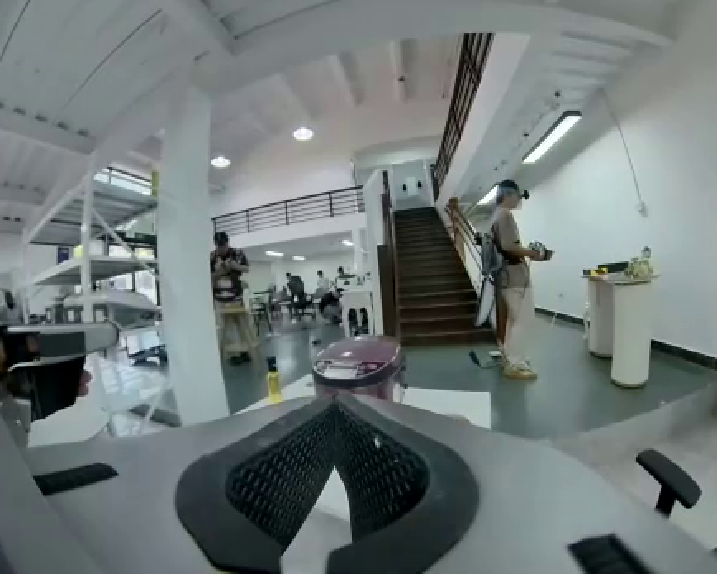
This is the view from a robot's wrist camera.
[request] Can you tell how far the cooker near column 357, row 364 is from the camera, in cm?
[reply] 64.3 cm
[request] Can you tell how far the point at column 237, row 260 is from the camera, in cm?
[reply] 266.8 cm
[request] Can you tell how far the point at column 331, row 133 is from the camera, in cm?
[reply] 692.8 cm
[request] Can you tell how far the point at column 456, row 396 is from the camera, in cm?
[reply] 83.6 cm
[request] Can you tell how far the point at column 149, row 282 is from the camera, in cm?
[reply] 516.8 cm
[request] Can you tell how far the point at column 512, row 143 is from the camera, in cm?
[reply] 288.0 cm
